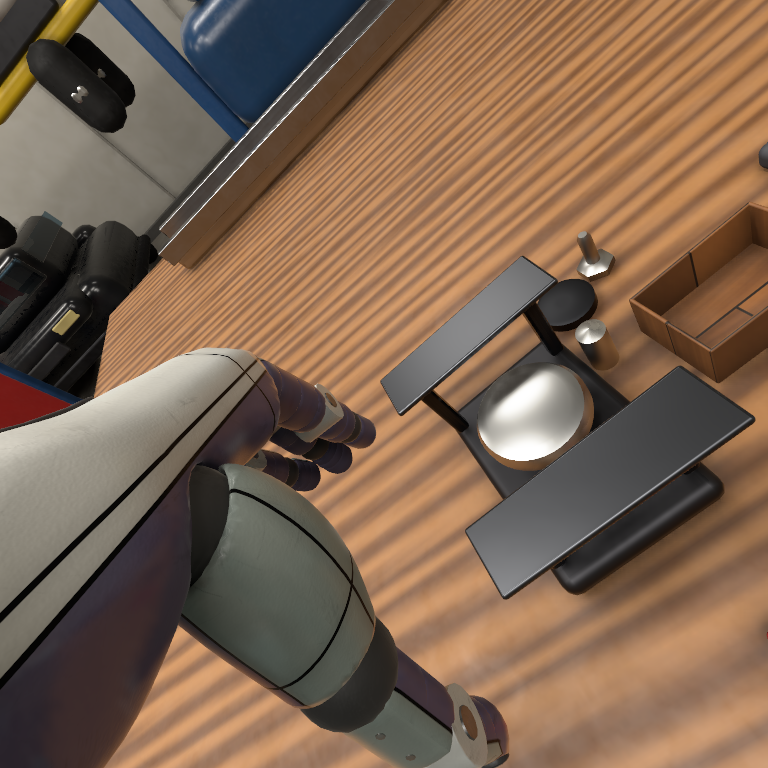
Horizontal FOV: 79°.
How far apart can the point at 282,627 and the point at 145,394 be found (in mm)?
48

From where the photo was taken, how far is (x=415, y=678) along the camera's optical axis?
3.95 inches

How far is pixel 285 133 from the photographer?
1369 mm

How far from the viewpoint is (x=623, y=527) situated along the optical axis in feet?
1.30

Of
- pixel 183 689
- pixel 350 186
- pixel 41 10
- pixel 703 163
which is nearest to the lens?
pixel 703 163

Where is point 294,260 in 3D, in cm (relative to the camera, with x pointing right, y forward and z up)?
(-21.6, 111.6, 29.8)

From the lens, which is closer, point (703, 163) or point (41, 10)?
point (703, 163)

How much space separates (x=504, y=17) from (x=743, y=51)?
0.66m

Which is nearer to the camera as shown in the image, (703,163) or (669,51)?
(703,163)

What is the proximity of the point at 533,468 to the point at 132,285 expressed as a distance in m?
4.84

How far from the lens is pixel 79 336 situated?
419.5 centimetres

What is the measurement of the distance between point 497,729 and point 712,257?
0.51 m

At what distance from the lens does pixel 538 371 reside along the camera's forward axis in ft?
1.46

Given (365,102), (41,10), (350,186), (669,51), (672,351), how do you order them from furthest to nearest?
(41,10)
(365,102)
(350,186)
(669,51)
(672,351)

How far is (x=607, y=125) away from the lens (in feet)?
2.27

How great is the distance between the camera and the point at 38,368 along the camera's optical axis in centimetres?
405.1

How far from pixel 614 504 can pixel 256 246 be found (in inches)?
48.11

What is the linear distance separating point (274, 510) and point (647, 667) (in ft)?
1.35

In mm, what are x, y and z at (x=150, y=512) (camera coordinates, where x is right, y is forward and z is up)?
(-32, 64, -18)

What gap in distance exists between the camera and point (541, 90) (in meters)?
0.84

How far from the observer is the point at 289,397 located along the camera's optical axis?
14.3cm

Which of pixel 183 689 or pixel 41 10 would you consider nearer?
pixel 183 689

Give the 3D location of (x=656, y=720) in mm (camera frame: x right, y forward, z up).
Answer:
(203, 345, -251)
